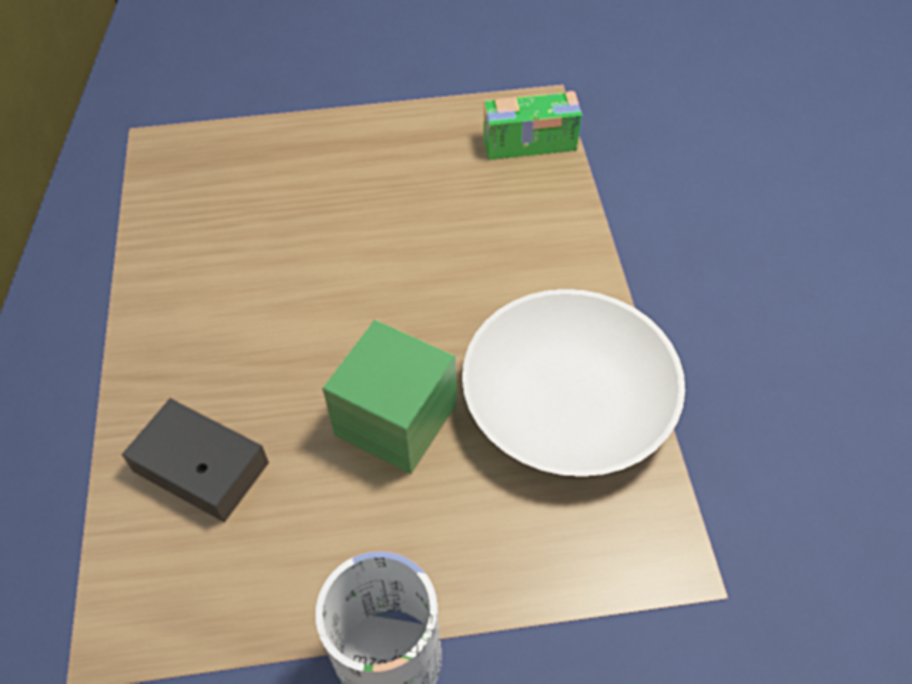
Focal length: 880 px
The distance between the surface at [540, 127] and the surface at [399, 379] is 10 in.
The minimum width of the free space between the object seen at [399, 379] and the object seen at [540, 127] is 8 in.
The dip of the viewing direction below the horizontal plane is 55 degrees.
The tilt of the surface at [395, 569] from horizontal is 90 degrees.
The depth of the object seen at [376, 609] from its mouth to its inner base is 3 in.
